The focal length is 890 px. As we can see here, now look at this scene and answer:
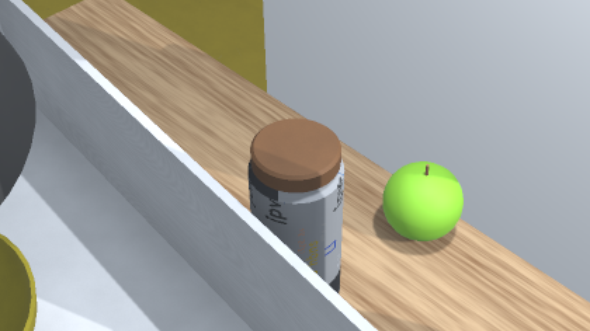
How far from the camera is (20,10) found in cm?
72.2

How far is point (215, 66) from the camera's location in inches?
34.05

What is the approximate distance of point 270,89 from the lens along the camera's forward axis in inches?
49.72

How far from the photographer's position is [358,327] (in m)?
0.495

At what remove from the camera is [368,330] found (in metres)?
0.494

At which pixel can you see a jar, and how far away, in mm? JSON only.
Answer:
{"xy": [301, 191], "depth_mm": 548}

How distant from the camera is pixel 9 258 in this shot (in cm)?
63.3

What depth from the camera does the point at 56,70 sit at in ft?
2.361

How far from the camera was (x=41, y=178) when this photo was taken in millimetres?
752
